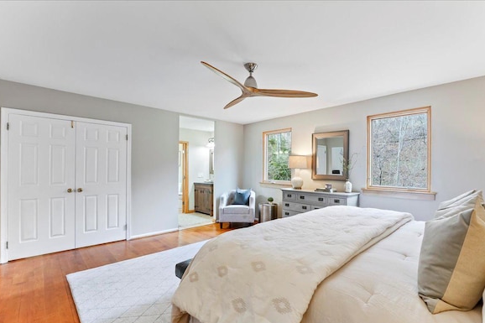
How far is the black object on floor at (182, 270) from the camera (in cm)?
208.0
